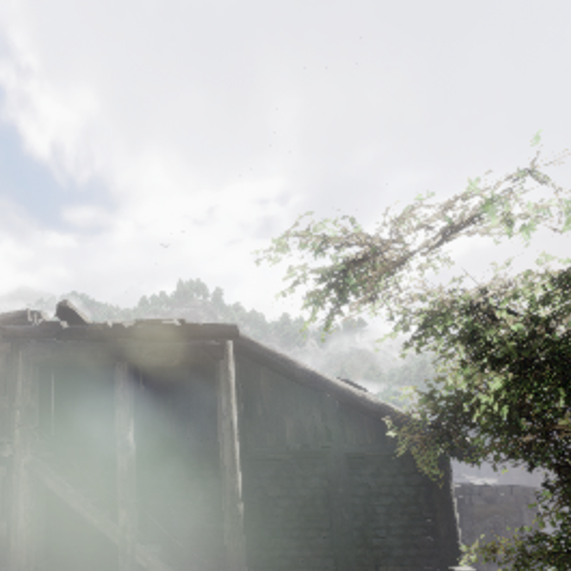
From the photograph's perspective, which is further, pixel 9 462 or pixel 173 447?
pixel 173 447

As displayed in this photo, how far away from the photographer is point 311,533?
16394 mm

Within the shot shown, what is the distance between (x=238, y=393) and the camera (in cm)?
1709

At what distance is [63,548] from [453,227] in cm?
1243

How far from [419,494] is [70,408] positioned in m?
8.76

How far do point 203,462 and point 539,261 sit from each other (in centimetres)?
1038

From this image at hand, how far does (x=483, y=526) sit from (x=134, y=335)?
689 inches

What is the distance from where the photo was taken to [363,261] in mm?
9039

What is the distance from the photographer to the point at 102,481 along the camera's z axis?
53.2 feet

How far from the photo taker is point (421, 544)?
16.6 meters

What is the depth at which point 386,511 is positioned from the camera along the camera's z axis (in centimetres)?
1672

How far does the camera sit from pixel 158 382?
55.8 ft

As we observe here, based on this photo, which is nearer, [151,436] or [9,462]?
[9,462]

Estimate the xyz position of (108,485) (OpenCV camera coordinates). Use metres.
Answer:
(-4.37, 5.05, 16.18)

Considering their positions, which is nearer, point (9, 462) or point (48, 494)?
point (9, 462)

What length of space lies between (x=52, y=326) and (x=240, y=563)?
637 cm

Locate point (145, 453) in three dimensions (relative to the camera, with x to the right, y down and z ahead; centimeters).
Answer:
(-348, 425, 1644)

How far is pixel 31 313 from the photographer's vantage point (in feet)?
50.4

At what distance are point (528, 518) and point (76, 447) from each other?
1821cm

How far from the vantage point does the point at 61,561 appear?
15.5m

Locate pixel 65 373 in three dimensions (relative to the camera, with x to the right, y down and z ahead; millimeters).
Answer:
(-5631, 2325, 16808)
